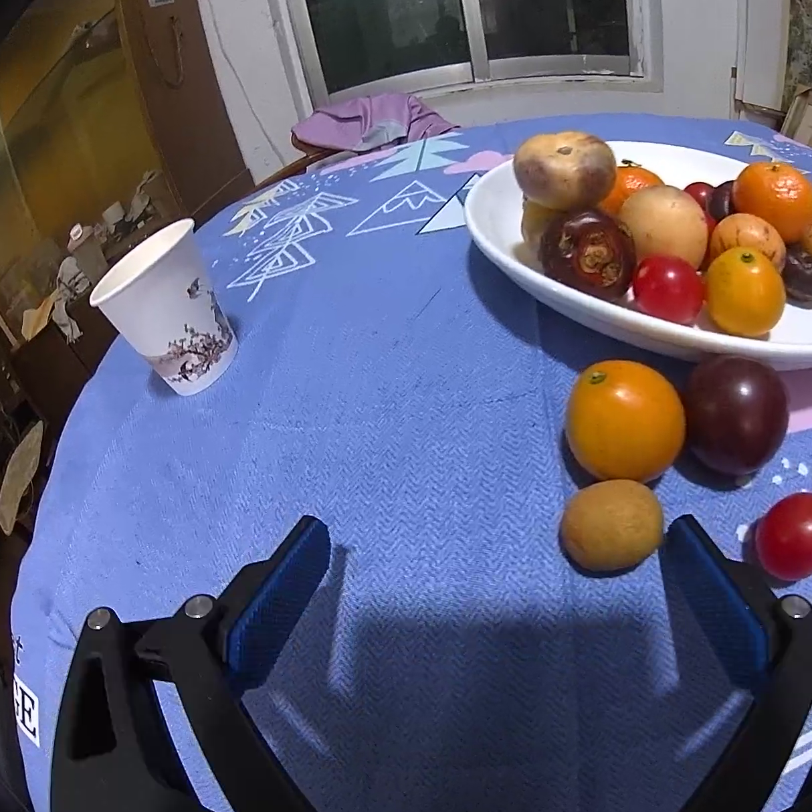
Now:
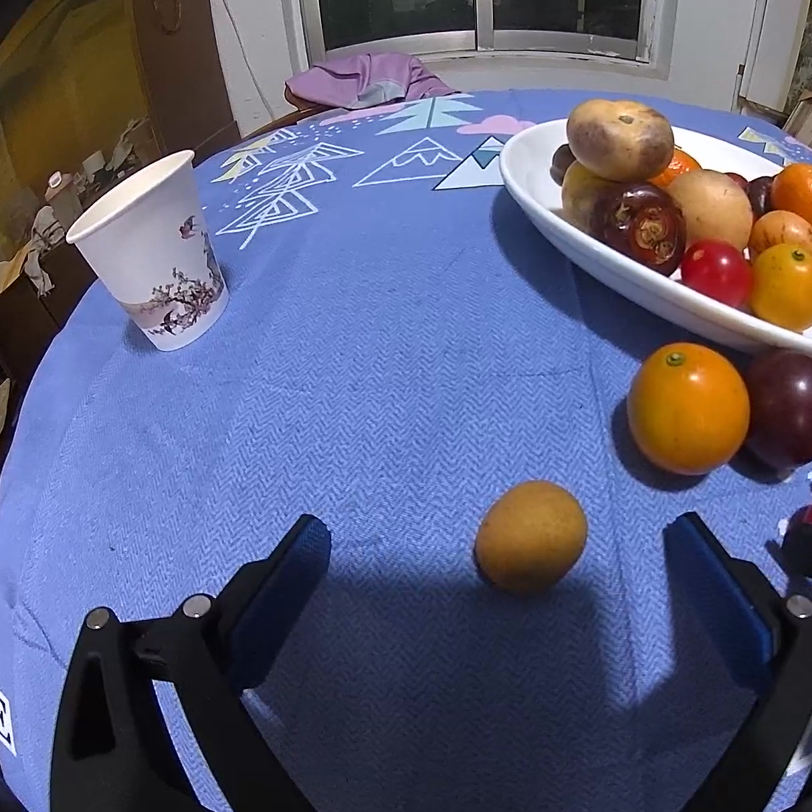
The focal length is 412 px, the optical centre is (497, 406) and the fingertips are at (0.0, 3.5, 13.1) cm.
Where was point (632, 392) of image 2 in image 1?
[568, 410]
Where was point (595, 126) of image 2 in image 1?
[533, 163]
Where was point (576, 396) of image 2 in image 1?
[530, 416]
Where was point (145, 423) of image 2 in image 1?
[167, 458]
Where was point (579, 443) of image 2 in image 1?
[530, 457]
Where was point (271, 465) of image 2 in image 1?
[269, 490]
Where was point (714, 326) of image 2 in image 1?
[653, 340]
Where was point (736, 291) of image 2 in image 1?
[687, 302]
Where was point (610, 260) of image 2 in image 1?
[548, 290]
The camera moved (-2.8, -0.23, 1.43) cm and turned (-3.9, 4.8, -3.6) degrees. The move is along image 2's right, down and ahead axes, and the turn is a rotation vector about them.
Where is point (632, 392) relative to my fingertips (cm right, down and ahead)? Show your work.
Match in image 1: (568, 410)
Lens distortion: small
Without the rotation = (568, 410) rotated by (3.9, -4.8, 3.6) degrees = (533, 385)
Shift in x = 533 - 632 = -99 px
Pixels from centre = 533 - 497 = 36 px
Depth = (focal length * move right - pixels from centre * move ahead) / shift = (412 * (-2.8) - 36 * 1.43) / (-99) = (-1153.6 - 51.48) / (-99) = -1205.08 / (-99) = 12.2 cm
Right of the camera = (x - centre x) * depth / focal length = (632 - 497) * 12.2 / 412 = 4.0 cm
Down from the camera = (y - centre y) * depth / focal length = (392 - 406) * 12.2 / 412 = -0.4 cm
From the fingertips = (right, down, depth) - fingertips = (4.0, -0.4, 12.2) - (0.0, 3.5, 13.1) = (4.0, -3.9, -0.9) cm
Between the fingers? no
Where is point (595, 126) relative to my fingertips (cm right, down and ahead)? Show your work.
Match in image 1: (533, 163)
Lens distortion: too large to triangulate
Estimated depth ~ 12.9 cm
Right of the camera ~ 3.8 cm
Down from the camera ~ -10.8 cm
From the fingertips = (right, down, depth) - fingertips = (3.8, -10.8, 12.9) - (0.0, 3.5, 13.1) = (3.8, -14.3, -0.2) cm
Between the fingers? no
